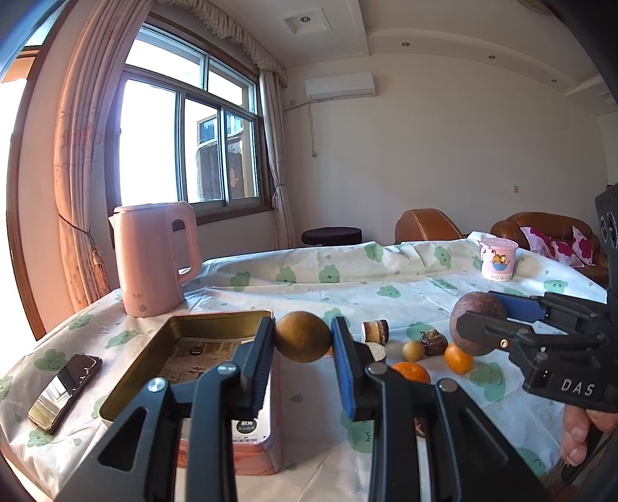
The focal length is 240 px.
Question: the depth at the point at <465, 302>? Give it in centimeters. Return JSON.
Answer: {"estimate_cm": 13.4}

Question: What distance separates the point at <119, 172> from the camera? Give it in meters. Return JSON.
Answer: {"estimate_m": 0.855}

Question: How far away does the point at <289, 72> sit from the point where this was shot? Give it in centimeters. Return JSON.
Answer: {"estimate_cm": 223.7}

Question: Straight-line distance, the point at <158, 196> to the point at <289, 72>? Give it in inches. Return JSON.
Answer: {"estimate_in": 92.2}

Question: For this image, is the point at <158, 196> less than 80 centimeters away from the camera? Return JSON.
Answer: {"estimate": false}

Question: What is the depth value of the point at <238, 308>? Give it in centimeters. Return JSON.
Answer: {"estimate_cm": 40.9}

